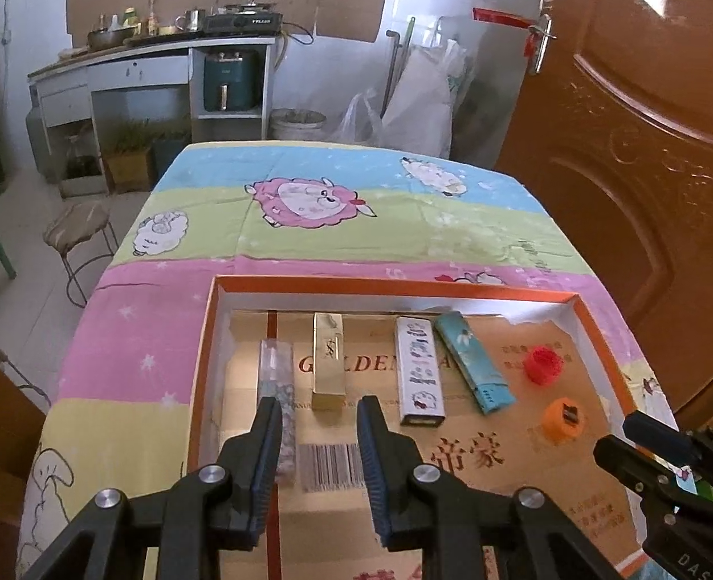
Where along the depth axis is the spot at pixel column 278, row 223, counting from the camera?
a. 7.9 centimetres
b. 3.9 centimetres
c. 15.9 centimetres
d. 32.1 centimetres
d.
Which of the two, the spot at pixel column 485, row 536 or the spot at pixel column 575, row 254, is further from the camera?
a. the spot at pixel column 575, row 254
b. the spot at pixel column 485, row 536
a.
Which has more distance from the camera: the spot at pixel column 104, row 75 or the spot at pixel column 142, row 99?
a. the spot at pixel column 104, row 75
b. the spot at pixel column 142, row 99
b.
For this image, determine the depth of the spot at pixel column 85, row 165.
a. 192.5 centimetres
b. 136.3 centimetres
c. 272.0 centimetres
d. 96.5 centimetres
b.
